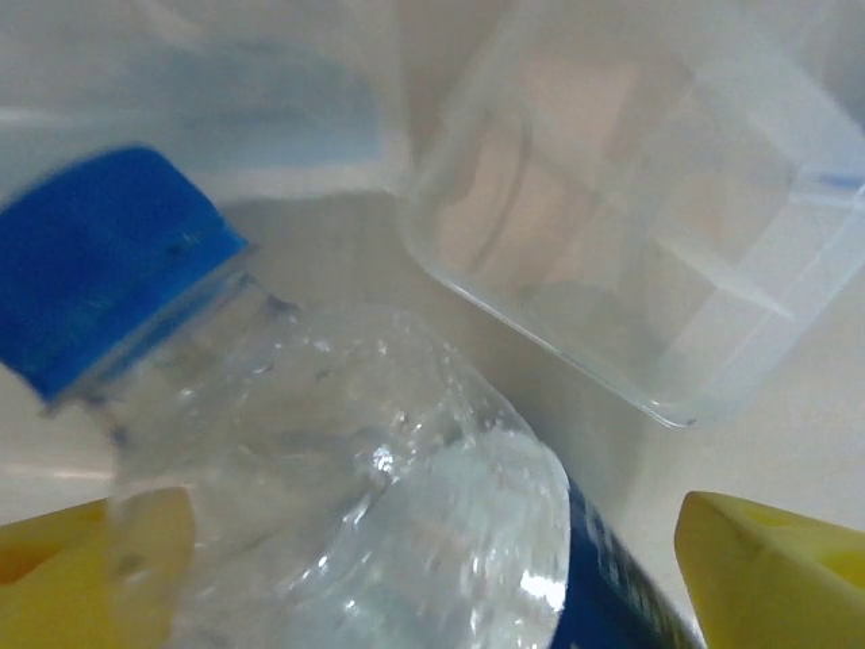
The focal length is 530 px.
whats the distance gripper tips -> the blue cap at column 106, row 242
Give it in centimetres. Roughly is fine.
7 cm

